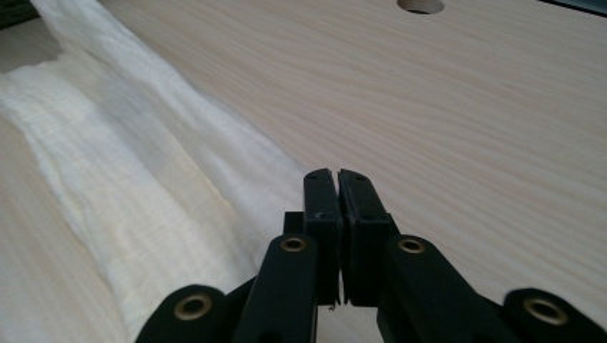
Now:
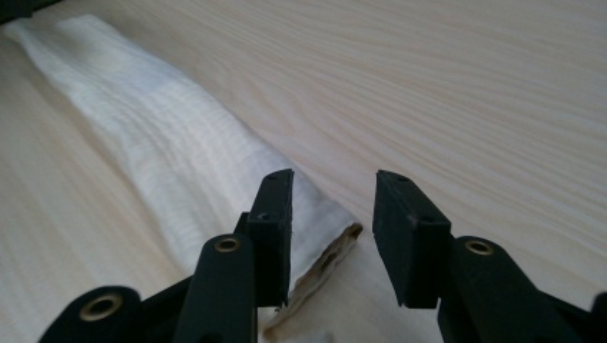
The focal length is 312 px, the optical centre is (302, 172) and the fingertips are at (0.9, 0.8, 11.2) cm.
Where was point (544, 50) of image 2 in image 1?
[512, 96]
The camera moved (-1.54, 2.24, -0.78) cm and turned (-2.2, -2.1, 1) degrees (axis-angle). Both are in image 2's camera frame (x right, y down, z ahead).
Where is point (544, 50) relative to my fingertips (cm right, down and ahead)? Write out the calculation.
Same point in image 1: (512, 96)
Lens distortion: small
With the camera's turn undone = (512, 96) rotated by (2.2, 2.1, -1) degrees = (530, 77)
Disparity in y = 77 - 50 = 27 px
Pixels from centre = 77 - 172 = -95 px
Depth = (focal length × move down - pixels from centre × move ahead) / disparity = (312 × 2.24 - (-95) × (-0.78)) / 27 = (698.88 - 74.1) / 27 = 624.78 / 27 = 23.1 cm
Right of the camera ≈ 18.2 cm
Down from the camera ≈ -9.1 cm
From the fingertips = (right, down, depth) - fingertips = (18.2, -9.1, 23.1) - (0.9, 0.8, 11.2) = (17.3, -9.9, 11.9) cm
Is that point where the fingertips would close? no
